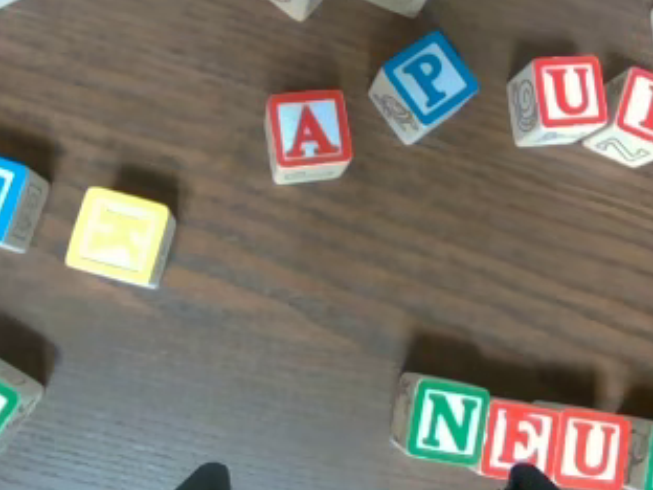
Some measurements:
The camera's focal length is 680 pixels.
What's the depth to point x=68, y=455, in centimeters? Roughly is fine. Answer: 27
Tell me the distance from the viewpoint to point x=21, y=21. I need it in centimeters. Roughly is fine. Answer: 28
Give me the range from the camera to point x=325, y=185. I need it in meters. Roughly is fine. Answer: 0.29
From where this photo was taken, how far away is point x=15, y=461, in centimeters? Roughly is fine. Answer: 27
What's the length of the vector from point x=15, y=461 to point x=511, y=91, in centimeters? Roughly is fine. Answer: 26
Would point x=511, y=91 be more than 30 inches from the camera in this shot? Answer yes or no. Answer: No.
